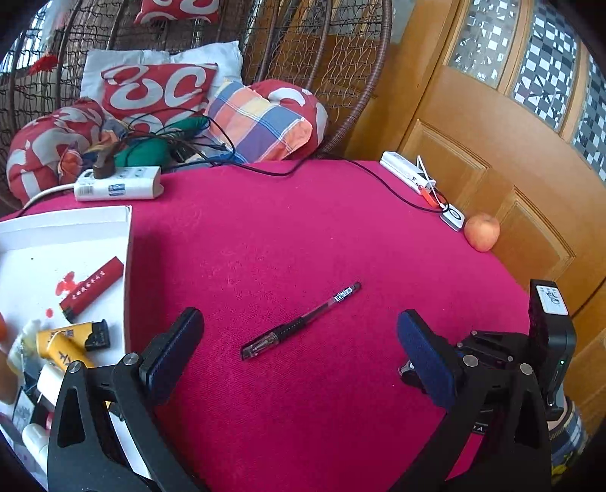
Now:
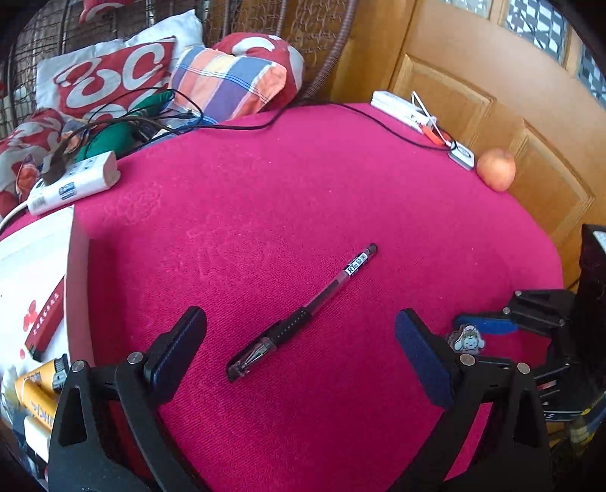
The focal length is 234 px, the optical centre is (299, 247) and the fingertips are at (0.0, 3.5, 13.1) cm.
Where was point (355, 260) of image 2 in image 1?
[343, 291]
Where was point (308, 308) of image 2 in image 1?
[304, 318]
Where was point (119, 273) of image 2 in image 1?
[160, 269]
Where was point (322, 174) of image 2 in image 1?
[328, 221]
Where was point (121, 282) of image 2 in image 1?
[160, 277]
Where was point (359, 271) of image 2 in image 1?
[345, 300]
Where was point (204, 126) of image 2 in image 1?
[236, 163]
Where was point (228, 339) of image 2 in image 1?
[243, 331]
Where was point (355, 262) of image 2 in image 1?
[342, 293]
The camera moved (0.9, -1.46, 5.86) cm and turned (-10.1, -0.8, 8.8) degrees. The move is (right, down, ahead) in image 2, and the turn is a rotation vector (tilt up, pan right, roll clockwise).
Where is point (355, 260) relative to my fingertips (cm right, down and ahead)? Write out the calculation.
In image 1: (343, 291)
Lens distortion: small
Corrected for the turn = (343, 291) rotated by (10.1, 0.8, -8.8) degrees = (349, 242)
Shift in y = 242 − 260 = -18 px
Pixels from centre = 242 − 247 = -5 px
Depth = (focal length × move down − pixels from centre × move ahead) / shift = (234 × (-1.46) − (-5) × 5.86) / (-18) = (-341.64 − (-29.3)) / (-18) = -312.34 / (-18) = 17.4 cm
Right of the camera = (x − centre x) × depth / focal length = (355 − 299) × 17.4 / 234 = 4.2 cm
Down from the camera = (y − centre y) × depth / focal length = (260 − 247) × 17.4 / 234 = 1.0 cm
From the fingertips = (right, down, depth) − fingertips = (4.2, 1.0, 17.4) − (0.0, 3.5, 13.1) = (4.2, -2.5, 4.3) cm
Between the fingers? no
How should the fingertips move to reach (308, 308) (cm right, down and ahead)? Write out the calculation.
In image 1: (304, 318)
Lens distortion: small
Corrected for the turn = (304, 318) rotated by (10.1, 0.8, -8.8) degrees = (314, 273)
Shift in y = 273 − 308 = -35 px
Pixels from centre = 273 − 247 = 26 px
Depth = (focal length × move down − pixels from centre × move ahead) / shift = (234 × (-1.46) − 26 × 5.86) / (-35) = (-341.64 − 152.36) / (-35) = -494 / (-35) = 14.1 cm
Right of the camera = (x − centre x) × depth / focal length = (308 − 299) × 14.1 / 234 = 0.5 cm
Down from the camera = (y − centre y) × depth / focal length = (308 − 247) × 14.1 / 234 = 3.7 cm
From the fingertips = (right, down, depth) − fingertips = (0.5, 3.7, 14.1) − (0.0, 3.5, 13.1) = (0.5, 0.2, 1.0) cm
Between the fingers? maybe
